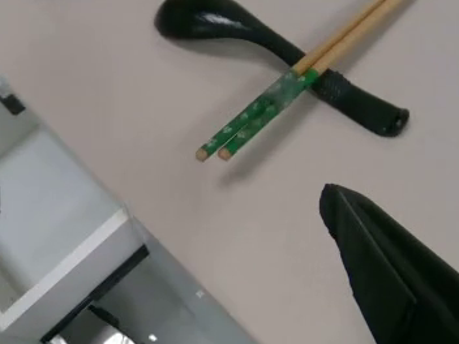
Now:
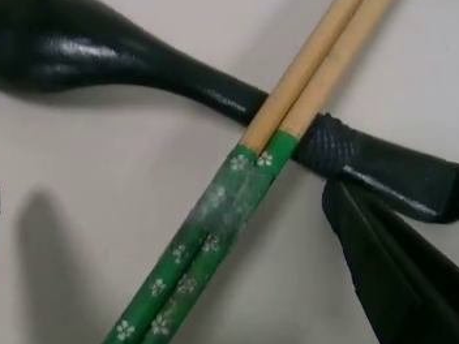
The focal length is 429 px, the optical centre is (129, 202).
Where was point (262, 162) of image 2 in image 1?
[300, 79]
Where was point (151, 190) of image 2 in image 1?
[239, 98]
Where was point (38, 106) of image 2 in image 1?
[184, 51]
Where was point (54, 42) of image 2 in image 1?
[205, 13]
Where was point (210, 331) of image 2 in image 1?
[259, 168]
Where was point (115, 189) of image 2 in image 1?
[219, 95]
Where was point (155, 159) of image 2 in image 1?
[243, 84]
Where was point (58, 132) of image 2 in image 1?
[192, 65]
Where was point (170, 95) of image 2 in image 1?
[256, 55]
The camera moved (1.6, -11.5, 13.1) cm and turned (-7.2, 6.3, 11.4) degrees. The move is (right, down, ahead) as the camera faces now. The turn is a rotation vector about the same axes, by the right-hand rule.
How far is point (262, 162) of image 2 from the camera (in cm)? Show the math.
Same point in image 1: (300, 79)
Lens distortion: small
Without the rotation = (300, 79) rotated by (7.2, -6.3, -11.4) degrees = (222, -4)
Shift in y = -4 - 162 = -166 px
Pixels from centre = -4 - 202 = -206 px
Depth = (focal length · move down - pixels from centre · move ahead) / shift = (429 · (-11.5) - (-206) · 13.1) / (-166) = (-4933.5 - (-2698.6)) / (-166) = -2234.9 / (-166) = 13.5 cm
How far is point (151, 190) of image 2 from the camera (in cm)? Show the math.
Same point in image 1: (239, 98)
Lens distortion: small
Without the rotation = (239, 98) rotated by (7.2, -6.3, -11.4) degrees = (165, 26)
Shift in y = 26 - 190 = -164 px
Pixels from centre = 26 - 202 = -176 px
Depth = (focal length · move down - pixels from centre · move ahead) / shift = (429 · (-11.5) - (-176) · 13.1) / (-164) = (-4933.5 - (-2305.6)) / (-164) = -2627.9 / (-164) = 16.0 cm
